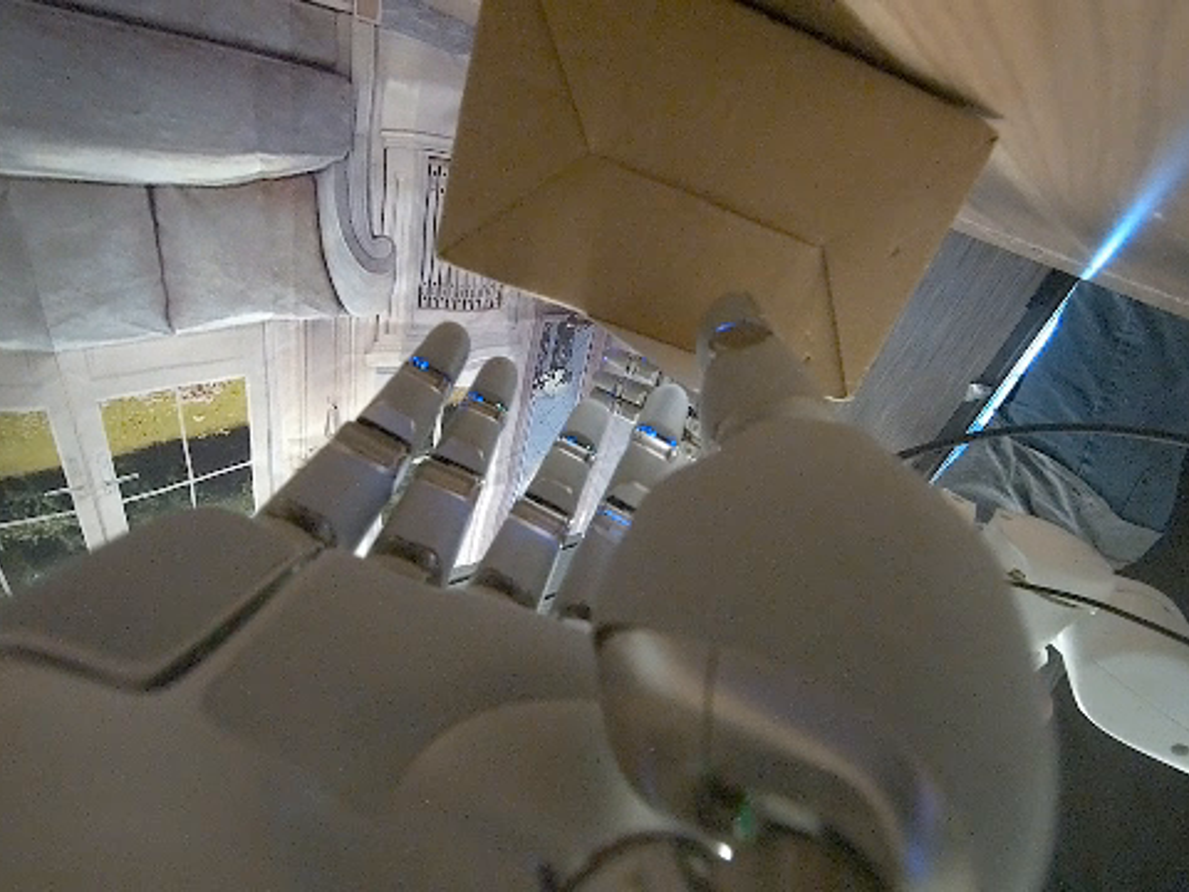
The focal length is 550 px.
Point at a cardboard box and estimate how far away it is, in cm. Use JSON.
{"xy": [694, 162], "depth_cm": 15.8}
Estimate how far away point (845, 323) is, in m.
0.179
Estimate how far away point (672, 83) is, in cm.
15.0
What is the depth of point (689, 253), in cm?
16.9
